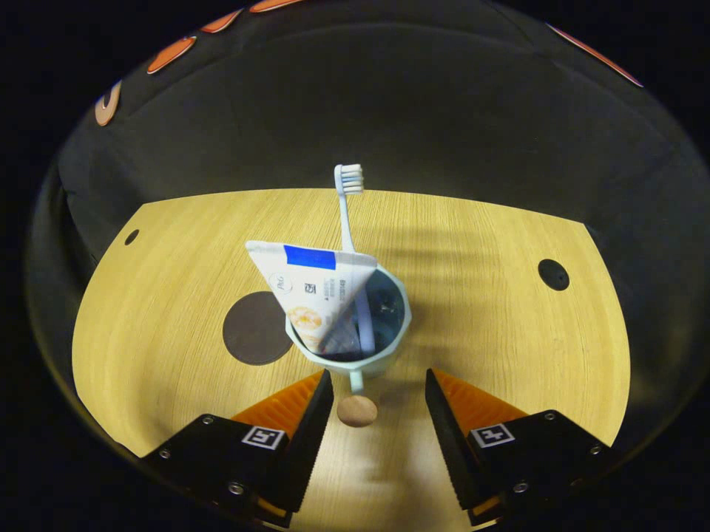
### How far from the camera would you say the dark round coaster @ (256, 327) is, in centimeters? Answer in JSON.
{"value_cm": 26.4}

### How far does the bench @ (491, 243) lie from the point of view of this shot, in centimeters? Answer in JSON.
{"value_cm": 30.9}

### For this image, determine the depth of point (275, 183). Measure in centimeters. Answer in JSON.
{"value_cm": 41.2}

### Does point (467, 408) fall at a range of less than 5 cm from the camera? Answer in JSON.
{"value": false}

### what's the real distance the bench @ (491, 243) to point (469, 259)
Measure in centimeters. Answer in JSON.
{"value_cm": 5.7}

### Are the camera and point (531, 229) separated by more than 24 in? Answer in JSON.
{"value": false}

